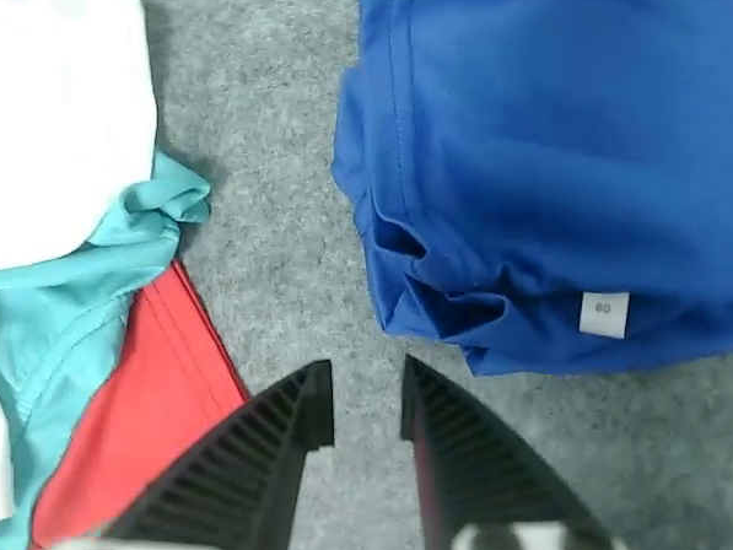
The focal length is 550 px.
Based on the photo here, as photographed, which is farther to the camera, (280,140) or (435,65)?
(280,140)

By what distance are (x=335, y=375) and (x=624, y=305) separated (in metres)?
0.108

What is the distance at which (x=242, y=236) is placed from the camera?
0.227 metres

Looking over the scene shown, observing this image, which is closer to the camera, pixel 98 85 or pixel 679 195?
pixel 679 195

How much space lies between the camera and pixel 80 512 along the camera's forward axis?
22.6 cm

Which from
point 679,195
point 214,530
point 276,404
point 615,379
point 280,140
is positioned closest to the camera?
point 214,530

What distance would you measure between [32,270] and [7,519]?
100 millimetres

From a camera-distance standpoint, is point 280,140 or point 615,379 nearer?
point 615,379

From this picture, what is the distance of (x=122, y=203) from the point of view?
19.5 cm

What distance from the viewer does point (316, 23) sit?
0.743 feet

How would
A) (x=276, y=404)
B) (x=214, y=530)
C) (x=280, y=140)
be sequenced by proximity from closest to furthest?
1. (x=214, y=530)
2. (x=276, y=404)
3. (x=280, y=140)

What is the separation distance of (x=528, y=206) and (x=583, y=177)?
0.77 inches

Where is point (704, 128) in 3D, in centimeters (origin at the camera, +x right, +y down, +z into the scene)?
(11.2, -4.9, 18.5)

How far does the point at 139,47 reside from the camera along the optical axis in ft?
0.718

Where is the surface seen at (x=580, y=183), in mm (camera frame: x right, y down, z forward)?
(71, -30, 184)

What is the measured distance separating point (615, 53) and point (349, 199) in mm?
106

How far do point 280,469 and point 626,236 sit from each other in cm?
14.0

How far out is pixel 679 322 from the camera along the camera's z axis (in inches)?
7.27

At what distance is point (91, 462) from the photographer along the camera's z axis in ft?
0.747

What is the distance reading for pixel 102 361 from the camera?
0.720 ft

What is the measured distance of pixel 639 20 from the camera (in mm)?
188

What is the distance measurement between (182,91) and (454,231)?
0.131 m

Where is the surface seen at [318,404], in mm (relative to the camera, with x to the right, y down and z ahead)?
(-10, 28, 119)
